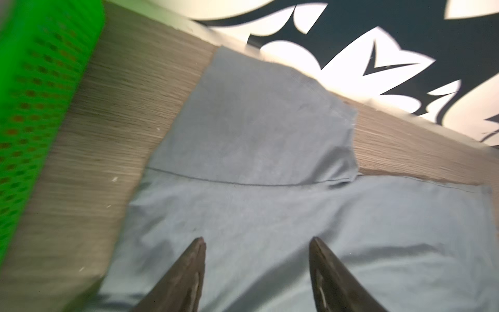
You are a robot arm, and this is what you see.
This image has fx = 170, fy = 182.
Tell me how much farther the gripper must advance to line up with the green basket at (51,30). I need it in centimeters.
Measured along the approach axis, the fingertips are short of the green basket at (51,30) by 6.7 cm.
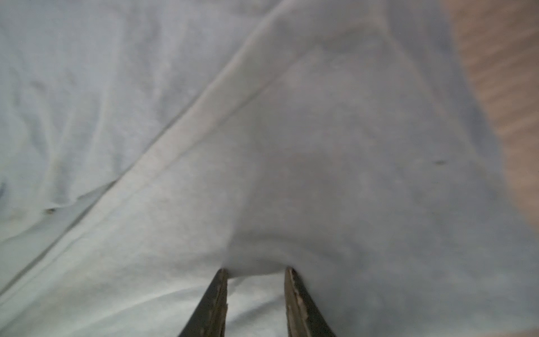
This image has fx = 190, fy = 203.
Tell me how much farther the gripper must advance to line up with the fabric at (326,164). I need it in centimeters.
Measured along the approach axis, the fingertips are short of the fabric at (326,164) by 1.6 cm.
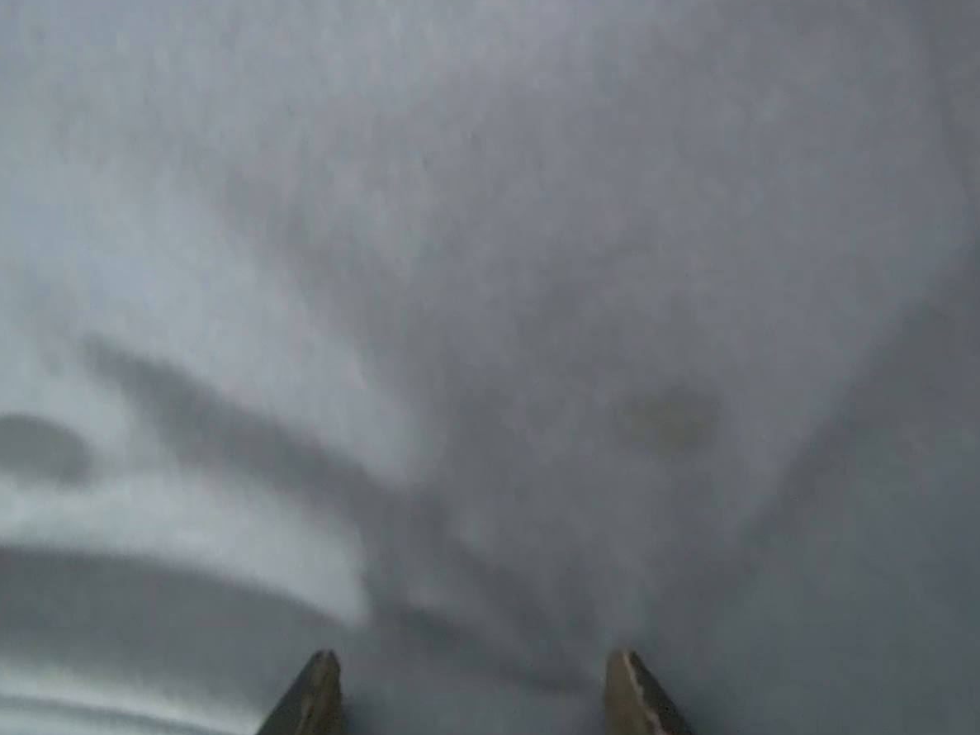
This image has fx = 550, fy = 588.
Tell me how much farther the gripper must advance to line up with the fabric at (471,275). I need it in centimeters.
Measured along the approach axis, the fingertips are short of the fabric at (471,275) by 3.3 cm.
